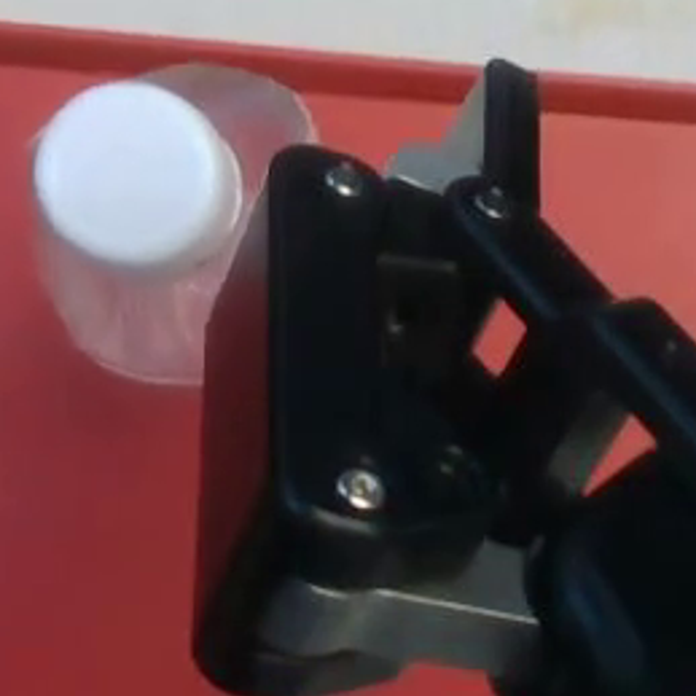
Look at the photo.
* **the white cap z distance from camera:** 27.9 cm
* **required jaw opening for the white cap:** 3.4 cm
